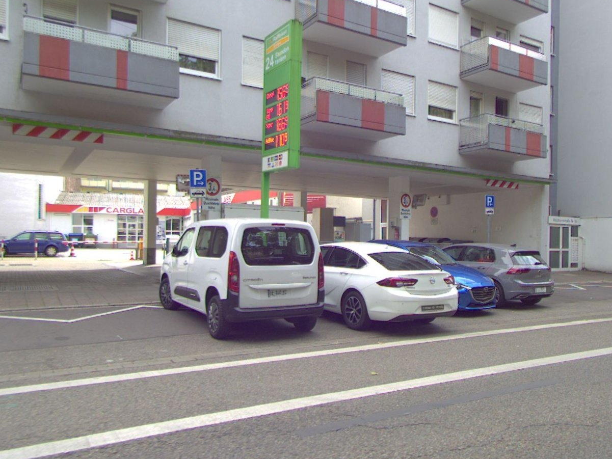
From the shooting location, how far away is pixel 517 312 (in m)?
10.4

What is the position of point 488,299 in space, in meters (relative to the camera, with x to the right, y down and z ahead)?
(3.93, 1.46, 10.79)

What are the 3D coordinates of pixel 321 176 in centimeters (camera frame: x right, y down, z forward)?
(68, -223, 2201)

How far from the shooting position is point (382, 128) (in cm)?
1641

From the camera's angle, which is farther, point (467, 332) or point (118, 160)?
point (118, 160)

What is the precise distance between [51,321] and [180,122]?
23.9ft

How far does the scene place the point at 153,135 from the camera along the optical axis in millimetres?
13680

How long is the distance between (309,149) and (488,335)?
30.3 ft

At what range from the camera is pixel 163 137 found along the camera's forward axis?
1383cm

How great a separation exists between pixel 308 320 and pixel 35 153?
13.0 metres

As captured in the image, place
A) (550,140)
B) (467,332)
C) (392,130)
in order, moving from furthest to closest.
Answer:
(550,140)
(392,130)
(467,332)

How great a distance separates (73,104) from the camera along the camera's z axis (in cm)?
1263

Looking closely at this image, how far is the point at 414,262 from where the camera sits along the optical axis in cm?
858

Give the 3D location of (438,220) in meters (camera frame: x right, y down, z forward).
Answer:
(7.28, -0.49, 27.53)

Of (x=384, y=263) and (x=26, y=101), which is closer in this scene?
(x=384, y=263)

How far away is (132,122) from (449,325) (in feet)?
29.6

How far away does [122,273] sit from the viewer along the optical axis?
1449cm

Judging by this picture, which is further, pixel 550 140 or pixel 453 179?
pixel 550 140

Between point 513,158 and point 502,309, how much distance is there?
12.6 meters

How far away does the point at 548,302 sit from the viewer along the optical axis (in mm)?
12116

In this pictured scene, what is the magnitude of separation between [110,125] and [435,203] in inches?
761

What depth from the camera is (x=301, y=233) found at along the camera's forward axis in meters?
8.14

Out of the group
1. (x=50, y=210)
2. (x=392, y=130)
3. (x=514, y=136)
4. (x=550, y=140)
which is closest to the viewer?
(x=392, y=130)
